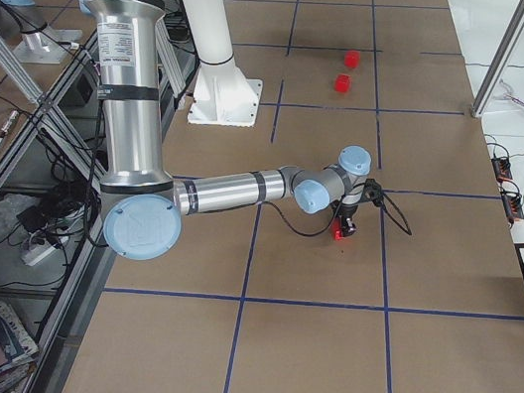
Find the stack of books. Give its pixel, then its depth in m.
(22, 354), 1.547 m
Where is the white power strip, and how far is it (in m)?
(38, 248), 1.890 m
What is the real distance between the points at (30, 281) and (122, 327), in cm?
120.9
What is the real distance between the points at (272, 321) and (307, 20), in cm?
150.2
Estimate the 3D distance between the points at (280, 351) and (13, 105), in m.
1.486
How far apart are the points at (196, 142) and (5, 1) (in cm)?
105.8
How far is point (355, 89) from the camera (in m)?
1.535
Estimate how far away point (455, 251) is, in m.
1.109
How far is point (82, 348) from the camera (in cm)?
94.9
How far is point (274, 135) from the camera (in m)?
1.388
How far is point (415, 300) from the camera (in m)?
1.023
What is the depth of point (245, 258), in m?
1.093
